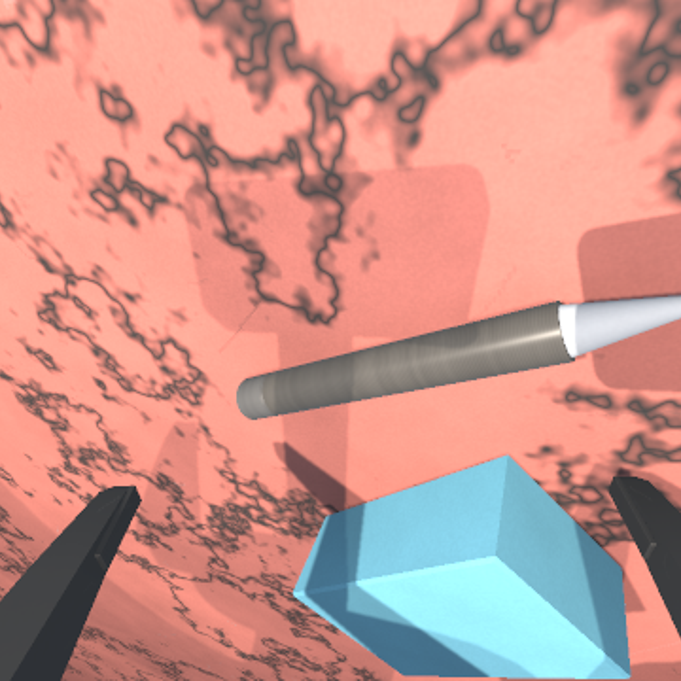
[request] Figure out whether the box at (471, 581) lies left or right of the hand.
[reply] right
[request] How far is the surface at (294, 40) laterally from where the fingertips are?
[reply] left by 12 millimeters
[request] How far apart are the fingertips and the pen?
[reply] 34 millimeters
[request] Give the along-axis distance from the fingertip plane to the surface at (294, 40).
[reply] 19 millimeters
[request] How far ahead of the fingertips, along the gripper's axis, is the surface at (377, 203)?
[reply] 17 millimeters
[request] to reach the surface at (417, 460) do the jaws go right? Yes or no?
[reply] yes
